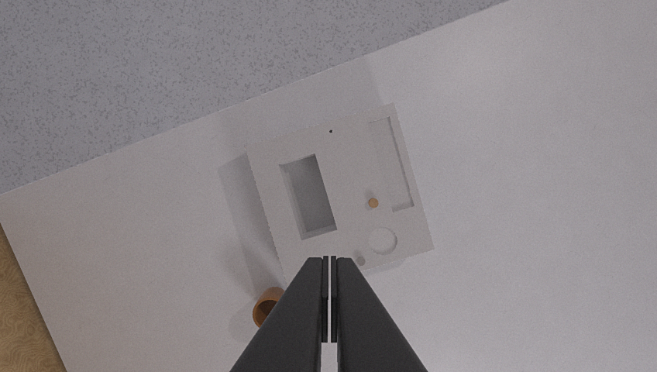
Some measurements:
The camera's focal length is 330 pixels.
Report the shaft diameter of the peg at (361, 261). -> 0.4 inches.
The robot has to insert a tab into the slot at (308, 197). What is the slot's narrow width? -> 2.0 inches.
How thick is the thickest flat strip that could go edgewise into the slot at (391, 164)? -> 1.2 inches.
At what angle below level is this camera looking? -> 87°.
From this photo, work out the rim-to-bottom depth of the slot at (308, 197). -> 1.9 inches.
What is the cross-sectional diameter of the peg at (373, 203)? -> 0.5 inches.
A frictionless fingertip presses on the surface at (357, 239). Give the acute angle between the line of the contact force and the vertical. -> 0°.
